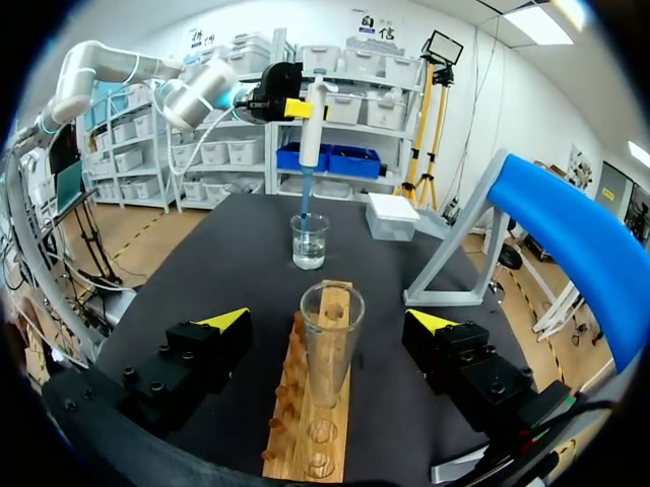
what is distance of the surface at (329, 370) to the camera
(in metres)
0.08
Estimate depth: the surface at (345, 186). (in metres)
2.03
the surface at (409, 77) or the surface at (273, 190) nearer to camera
surface at (409, 77)
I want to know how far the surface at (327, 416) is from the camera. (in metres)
0.12
